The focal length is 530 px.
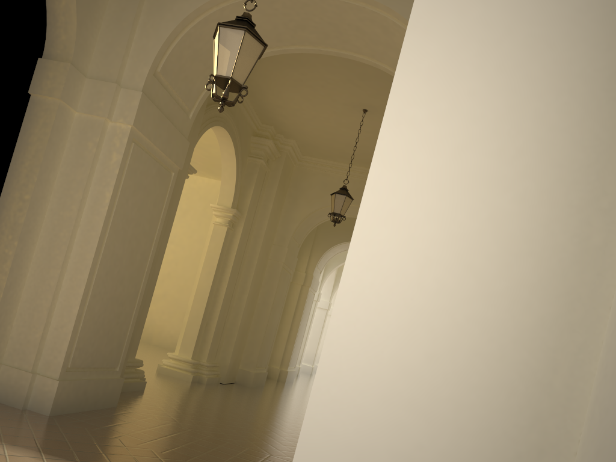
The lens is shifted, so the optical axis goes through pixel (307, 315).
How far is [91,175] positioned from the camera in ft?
20.8

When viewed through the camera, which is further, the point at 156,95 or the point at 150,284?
the point at 150,284

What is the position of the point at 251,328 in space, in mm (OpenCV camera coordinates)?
(-1582, 381, 14660)

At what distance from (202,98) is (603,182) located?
751 cm

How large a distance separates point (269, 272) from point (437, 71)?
13.6 metres

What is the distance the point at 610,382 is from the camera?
38.5 inches

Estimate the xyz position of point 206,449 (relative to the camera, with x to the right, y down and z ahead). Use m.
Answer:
(-1.26, 1.66, 6.53)

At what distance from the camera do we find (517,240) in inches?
43.7

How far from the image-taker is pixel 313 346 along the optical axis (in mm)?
28010

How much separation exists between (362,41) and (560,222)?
6729 mm

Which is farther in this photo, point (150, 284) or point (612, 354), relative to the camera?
point (150, 284)

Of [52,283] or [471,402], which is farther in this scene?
[52,283]

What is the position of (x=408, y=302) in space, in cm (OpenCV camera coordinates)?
(22, -3, 114)

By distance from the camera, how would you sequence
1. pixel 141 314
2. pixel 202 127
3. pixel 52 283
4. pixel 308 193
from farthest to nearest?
pixel 308 193, pixel 202 127, pixel 141 314, pixel 52 283

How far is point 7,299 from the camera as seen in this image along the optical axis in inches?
239

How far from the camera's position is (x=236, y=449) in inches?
274

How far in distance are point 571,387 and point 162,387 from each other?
10.0m

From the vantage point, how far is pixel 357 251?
1.17 meters

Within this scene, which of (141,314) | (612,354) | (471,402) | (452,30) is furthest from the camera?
(141,314)

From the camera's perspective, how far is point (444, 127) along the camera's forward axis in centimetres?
116

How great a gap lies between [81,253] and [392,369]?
5983mm

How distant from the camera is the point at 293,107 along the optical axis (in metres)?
11.8

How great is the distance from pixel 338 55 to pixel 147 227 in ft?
11.8
